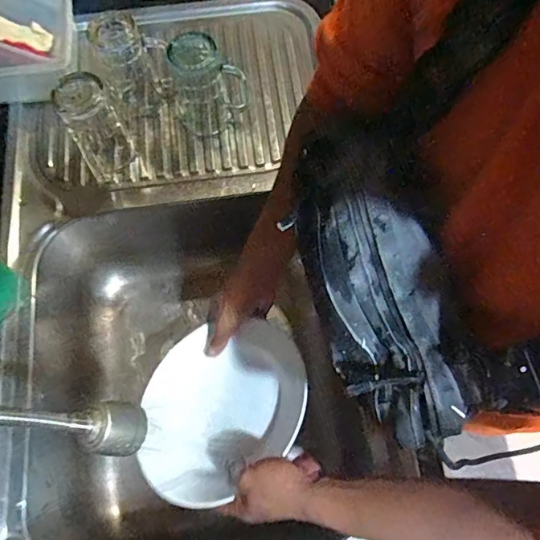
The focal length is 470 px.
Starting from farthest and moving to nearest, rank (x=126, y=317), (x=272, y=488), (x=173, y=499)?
(x=126, y=317)
(x=173, y=499)
(x=272, y=488)

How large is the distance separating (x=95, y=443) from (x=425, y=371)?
0.29 m

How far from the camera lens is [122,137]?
0.68 m

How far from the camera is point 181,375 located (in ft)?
2.04

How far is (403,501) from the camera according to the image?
15.85 inches

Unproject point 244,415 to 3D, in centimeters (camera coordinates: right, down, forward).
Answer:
(-3.1, 17.6, 57.0)

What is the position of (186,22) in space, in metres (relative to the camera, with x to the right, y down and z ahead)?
(-0.134, -0.397, 0.755)

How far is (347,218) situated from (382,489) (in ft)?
0.83

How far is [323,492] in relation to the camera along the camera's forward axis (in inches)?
16.97

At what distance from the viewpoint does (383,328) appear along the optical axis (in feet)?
1.06

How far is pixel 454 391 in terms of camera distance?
290 millimetres

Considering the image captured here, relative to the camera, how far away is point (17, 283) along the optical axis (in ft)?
1.99

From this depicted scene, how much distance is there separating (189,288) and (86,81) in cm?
35.1

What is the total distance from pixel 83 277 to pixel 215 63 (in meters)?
0.39

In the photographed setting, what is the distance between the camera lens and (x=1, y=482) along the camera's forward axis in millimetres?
541

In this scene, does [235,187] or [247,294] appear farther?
[235,187]

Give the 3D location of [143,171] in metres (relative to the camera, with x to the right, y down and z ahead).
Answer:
(-0.181, -0.141, 0.673)

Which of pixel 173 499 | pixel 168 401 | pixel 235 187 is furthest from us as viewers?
pixel 235 187

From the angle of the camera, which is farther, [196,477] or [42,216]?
[42,216]

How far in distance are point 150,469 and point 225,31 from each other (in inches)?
25.67

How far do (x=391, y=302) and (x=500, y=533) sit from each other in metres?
0.20

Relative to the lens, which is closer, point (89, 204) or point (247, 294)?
point (247, 294)

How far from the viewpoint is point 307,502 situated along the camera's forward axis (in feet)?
1.41
